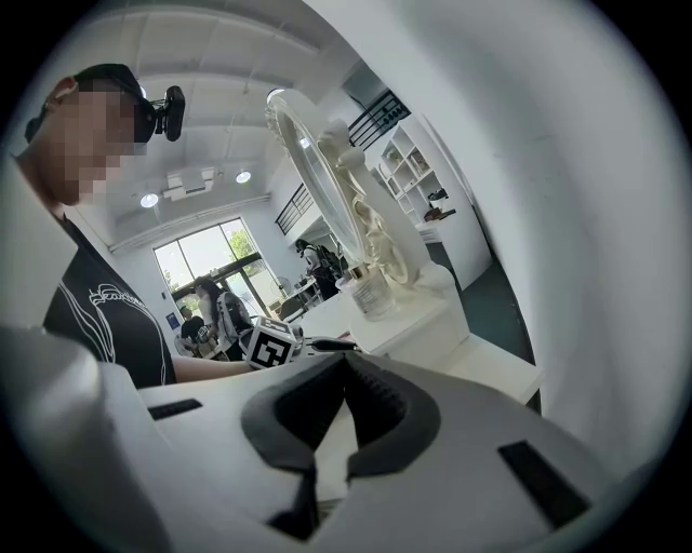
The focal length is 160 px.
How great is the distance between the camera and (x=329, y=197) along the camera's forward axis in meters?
0.737

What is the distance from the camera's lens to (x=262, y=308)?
524.5cm

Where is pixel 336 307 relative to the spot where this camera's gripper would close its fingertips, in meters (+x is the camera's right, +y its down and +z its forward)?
(-0.036, 0.099, 0.667)

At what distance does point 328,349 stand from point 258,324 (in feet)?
0.451

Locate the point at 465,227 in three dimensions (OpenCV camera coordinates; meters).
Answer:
(1.294, -0.524, 1.502)

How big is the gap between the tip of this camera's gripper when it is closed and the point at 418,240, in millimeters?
199

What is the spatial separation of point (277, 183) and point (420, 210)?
5281 mm

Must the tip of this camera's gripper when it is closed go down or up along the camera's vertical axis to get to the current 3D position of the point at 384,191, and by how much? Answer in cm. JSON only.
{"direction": "up", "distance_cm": 18.7}

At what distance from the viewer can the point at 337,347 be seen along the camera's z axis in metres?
0.300

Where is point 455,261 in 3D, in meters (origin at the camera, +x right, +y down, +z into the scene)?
(1.188, -0.149, 1.572)

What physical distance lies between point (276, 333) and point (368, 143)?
4502 mm

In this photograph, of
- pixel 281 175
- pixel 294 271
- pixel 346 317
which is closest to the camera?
pixel 346 317

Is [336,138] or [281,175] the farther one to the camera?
[281,175]

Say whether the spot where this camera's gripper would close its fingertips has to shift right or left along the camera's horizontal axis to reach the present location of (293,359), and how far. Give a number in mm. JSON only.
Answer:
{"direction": "left", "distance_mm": 73}

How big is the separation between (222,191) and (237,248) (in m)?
2.056

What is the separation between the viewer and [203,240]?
4.319m

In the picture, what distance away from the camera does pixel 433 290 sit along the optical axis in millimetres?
216

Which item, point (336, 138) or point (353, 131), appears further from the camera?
point (353, 131)

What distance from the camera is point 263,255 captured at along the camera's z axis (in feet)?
18.052

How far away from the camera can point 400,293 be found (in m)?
0.303

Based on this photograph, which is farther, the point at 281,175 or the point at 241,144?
the point at 281,175

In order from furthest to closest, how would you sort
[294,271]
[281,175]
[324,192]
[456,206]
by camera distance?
[294,271] > [281,175] > [456,206] > [324,192]

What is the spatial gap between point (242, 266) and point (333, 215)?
18.387 feet

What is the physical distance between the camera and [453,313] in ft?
0.694

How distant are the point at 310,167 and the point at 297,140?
13.7 cm

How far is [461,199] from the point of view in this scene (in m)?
1.451

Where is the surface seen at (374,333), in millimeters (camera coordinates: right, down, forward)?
(43, 85, 233)
